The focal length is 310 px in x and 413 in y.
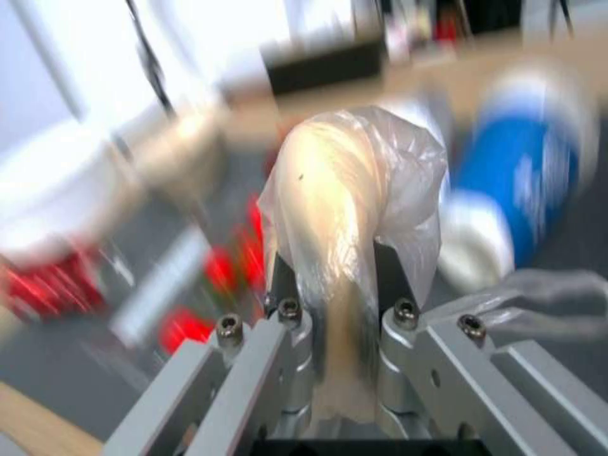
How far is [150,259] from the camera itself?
0.386m

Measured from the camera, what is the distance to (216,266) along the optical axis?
301mm

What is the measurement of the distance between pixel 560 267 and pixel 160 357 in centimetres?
32.8

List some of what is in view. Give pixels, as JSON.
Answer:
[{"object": "pale plastic-wrapped round bun", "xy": [355, 189]}]

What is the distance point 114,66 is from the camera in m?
0.931

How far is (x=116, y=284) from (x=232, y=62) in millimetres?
504

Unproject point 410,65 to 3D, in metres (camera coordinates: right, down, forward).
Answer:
(0.197, -0.231, 0.571)

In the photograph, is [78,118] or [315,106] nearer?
[315,106]

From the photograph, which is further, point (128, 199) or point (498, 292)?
point (128, 199)

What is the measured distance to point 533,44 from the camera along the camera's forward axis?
482 mm

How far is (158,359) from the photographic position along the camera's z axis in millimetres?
271

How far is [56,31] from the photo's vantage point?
94.9 cm

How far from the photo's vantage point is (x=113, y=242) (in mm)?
451

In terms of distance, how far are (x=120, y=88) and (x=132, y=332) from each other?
0.888 meters

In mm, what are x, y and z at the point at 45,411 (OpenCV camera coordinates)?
(-240, 127, 282)

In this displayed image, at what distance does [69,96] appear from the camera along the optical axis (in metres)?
1.078

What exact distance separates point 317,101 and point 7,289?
495mm

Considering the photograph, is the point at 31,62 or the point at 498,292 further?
the point at 31,62
